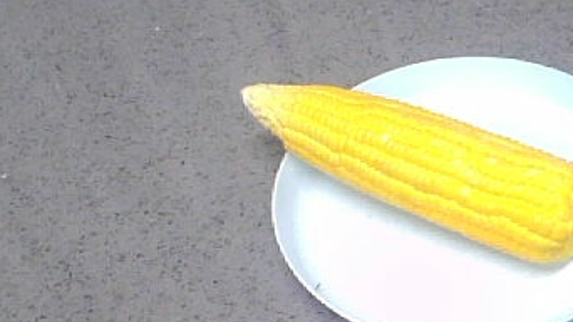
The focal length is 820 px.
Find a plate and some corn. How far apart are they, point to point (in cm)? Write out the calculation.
Plate: pixel (407, 279), depth ≈ 37.9 cm
Corn: pixel (483, 185), depth ≈ 35.2 cm
Offset across the image ≈ 5.1 cm
Depth offset = 37.9 − 35.2 = 2.7 cm
Straight-line distance = √(offset across the image² + depth offset²) = √(5.1² + 2.7²) = 5.8 cm
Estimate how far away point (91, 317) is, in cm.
38.9
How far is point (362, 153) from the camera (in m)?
0.372
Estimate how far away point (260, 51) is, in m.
0.501
